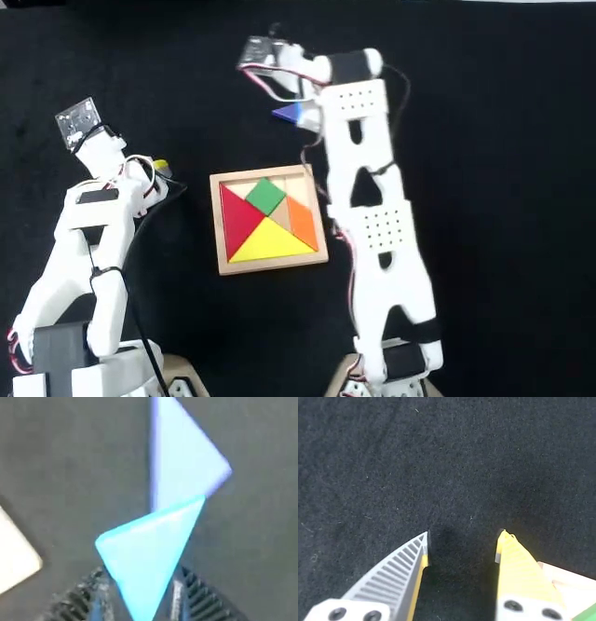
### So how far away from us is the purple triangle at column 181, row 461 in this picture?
roughly 167 mm

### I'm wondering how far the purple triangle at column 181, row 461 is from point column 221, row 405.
roughly 32 mm

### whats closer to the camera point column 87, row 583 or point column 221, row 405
point column 87, row 583

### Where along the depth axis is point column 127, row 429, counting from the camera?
roughly 164 mm

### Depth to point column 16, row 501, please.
roughly 159 mm

